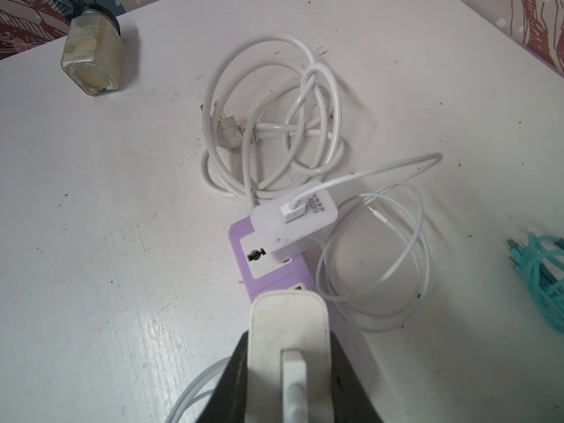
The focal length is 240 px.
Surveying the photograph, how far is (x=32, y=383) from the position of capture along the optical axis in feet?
0.652

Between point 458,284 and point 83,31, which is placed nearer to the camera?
point 458,284

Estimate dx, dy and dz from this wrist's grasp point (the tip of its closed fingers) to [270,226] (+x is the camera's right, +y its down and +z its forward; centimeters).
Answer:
(-1.0, -4.1, 4.6)

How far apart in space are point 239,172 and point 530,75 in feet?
1.171

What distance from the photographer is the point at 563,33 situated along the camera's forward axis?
0.280 meters

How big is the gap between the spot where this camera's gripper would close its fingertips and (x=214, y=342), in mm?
129

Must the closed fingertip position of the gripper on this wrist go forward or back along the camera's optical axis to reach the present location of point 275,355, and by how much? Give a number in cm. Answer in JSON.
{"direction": "back", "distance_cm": 2.1}

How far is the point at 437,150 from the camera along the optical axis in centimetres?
24.4

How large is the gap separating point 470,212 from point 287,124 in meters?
0.194

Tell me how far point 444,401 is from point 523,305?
9.9 centimetres

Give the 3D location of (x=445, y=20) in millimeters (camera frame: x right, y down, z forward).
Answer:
(222, -241, 312)

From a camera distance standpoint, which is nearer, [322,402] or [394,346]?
[322,402]

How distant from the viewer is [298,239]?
0.139 meters

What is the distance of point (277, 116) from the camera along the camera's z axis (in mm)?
276

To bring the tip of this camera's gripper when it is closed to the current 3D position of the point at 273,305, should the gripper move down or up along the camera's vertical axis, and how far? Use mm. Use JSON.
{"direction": "up", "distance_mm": 21}

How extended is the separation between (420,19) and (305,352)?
0.416m

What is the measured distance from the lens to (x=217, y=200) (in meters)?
0.243

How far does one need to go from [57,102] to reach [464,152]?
19.26 inches

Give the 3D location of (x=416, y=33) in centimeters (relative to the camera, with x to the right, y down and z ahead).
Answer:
(17.9, -22.1, 30.8)

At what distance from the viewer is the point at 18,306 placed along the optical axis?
0.222m

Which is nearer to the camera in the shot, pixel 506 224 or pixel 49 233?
pixel 506 224

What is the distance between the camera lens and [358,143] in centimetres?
25.5

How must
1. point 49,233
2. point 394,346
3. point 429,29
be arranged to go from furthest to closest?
point 429,29 > point 49,233 > point 394,346

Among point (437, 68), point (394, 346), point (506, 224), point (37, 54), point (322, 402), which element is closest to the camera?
point (322, 402)

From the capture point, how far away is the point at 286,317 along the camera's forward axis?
7.8cm

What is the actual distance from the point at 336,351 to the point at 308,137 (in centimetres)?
21.8

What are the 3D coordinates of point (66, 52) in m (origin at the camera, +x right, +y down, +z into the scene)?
(-0.248, -0.171, 0.277)
